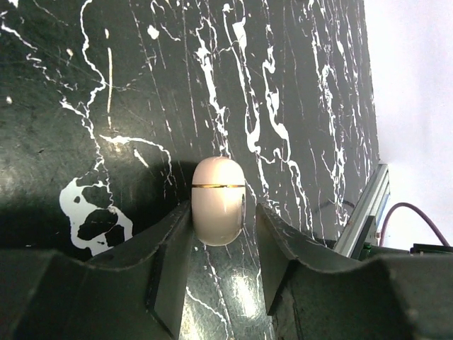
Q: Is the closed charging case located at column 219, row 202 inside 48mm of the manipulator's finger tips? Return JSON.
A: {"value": true}
